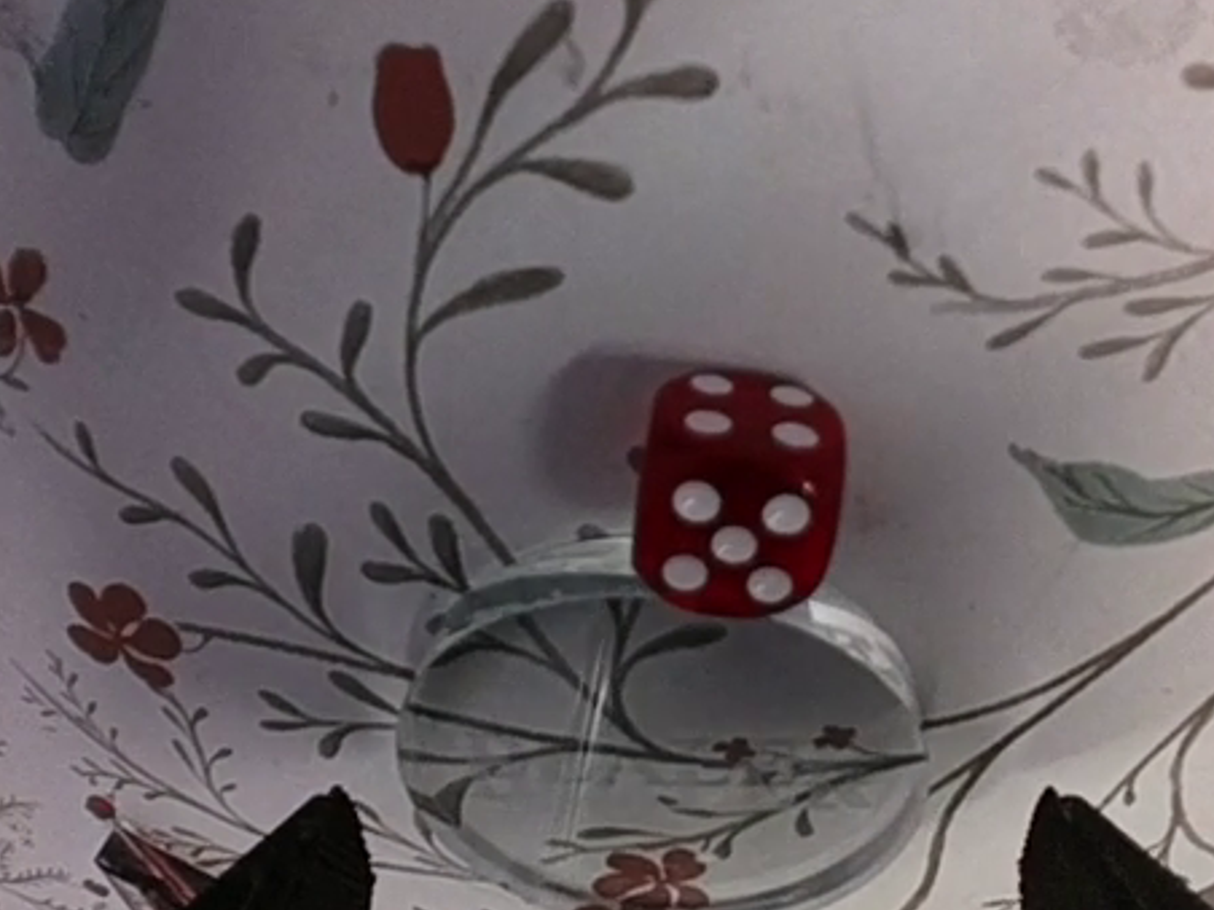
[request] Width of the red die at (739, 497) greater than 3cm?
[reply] no
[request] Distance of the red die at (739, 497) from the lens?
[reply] Looks like 6.9cm.
